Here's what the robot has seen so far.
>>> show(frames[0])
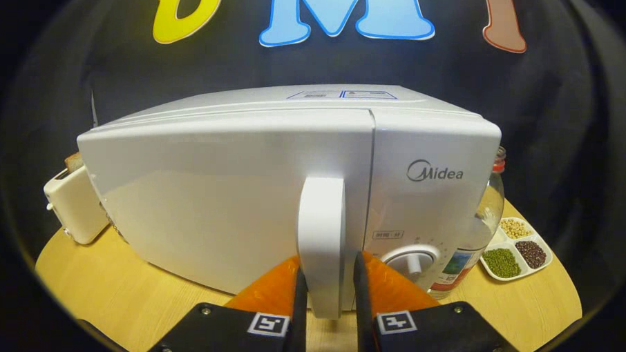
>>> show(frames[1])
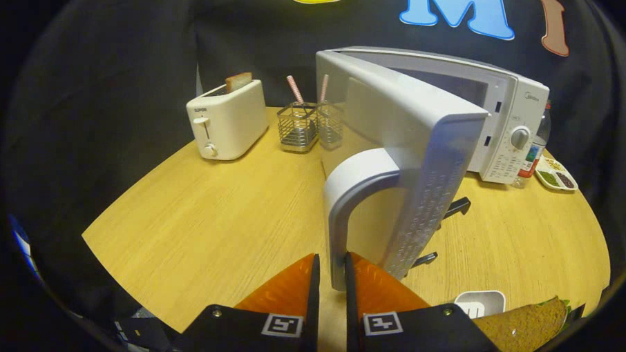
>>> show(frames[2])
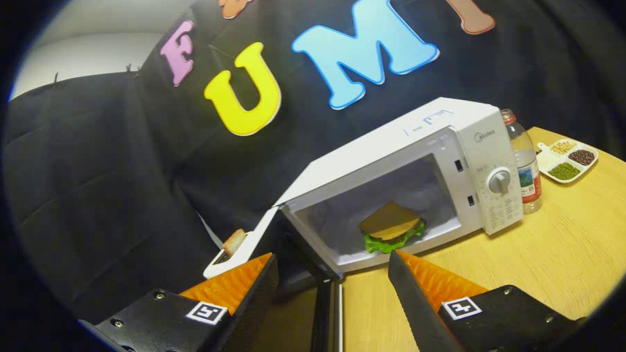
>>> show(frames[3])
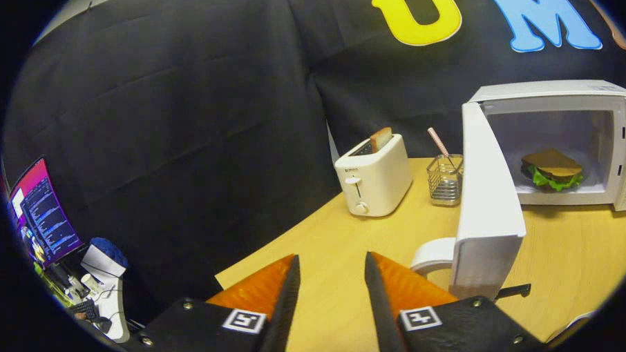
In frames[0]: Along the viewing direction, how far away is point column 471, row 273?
The camera is 8.7 inches from point column 471, row 273.

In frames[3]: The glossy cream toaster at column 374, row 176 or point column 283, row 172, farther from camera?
point column 283, row 172

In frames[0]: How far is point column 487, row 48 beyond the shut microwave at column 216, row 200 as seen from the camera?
Point column 487, row 48 is 6.0 inches farther back.

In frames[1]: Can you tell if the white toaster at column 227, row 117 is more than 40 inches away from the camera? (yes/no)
no

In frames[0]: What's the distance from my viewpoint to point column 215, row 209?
Depth: 5.2 inches.

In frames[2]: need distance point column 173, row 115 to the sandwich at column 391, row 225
Roughly 39.9 inches.

